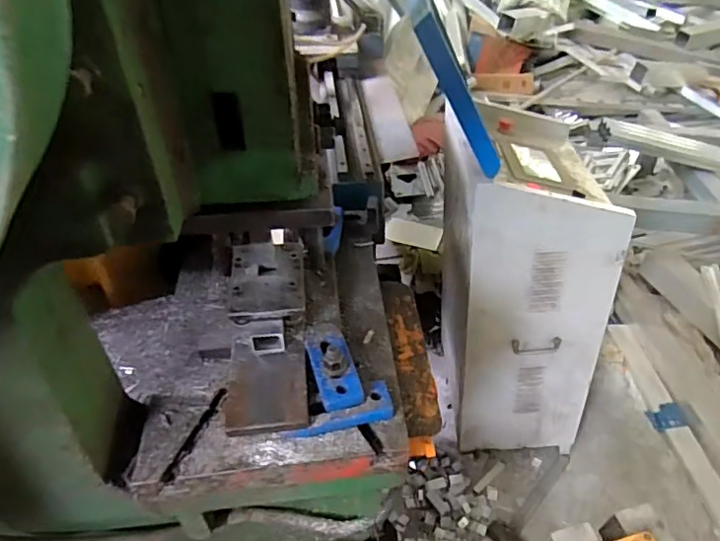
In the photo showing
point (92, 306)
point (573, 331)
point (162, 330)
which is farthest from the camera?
point (573, 331)

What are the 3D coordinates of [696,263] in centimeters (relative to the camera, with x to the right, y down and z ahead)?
(121.4, -2.7, 190.0)

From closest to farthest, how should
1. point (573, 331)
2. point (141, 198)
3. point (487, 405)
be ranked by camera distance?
point (141, 198), point (573, 331), point (487, 405)

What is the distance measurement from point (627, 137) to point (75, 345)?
2.463m

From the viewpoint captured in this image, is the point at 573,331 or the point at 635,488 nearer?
the point at 573,331

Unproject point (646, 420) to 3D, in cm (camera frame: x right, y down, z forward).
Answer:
(85.7, 44.7, 157.4)

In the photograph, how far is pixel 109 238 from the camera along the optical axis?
49.5 cm

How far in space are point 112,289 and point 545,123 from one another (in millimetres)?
1041

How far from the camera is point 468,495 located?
4.735 ft

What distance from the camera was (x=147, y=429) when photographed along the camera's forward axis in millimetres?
701

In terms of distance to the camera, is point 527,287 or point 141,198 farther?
point 527,287

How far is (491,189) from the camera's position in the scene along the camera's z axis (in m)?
1.026

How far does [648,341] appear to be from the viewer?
1.736m

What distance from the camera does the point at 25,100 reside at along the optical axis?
29.2 cm

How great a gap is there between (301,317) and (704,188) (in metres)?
1.772

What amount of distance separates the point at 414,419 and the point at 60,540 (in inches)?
19.76

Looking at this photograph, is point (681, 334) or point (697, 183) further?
point (697, 183)

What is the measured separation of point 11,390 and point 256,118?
354mm

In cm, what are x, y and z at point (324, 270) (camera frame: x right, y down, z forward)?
(-5.2, 0.1, 87.4)

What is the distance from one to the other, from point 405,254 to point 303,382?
3.425 ft

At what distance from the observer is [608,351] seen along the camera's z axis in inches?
70.20

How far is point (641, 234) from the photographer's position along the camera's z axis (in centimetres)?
205.2

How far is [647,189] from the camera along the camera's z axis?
90.94 inches
